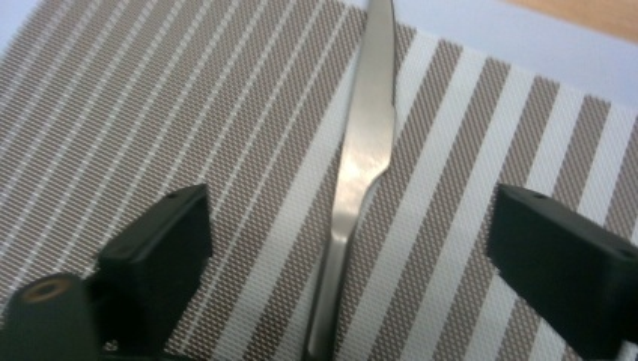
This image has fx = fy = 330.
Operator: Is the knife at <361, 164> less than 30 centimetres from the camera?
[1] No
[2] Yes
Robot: [2] Yes
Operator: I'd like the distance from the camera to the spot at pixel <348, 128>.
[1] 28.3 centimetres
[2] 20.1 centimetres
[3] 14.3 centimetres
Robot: [3] 14.3 centimetres
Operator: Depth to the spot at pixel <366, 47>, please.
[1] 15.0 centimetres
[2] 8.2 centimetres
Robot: [1] 15.0 centimetres
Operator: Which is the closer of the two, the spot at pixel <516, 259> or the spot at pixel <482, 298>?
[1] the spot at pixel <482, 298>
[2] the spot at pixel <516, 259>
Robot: [2] the spot at pixel <516, 259>
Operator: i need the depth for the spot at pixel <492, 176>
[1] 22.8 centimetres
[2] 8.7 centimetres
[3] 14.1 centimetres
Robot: [3] 14.1 centimetres
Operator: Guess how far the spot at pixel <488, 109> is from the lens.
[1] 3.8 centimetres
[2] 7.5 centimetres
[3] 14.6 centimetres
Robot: [3] 14.6 centimetres
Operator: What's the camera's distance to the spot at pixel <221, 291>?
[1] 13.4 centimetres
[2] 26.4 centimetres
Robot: [1] 13.4 centimetres
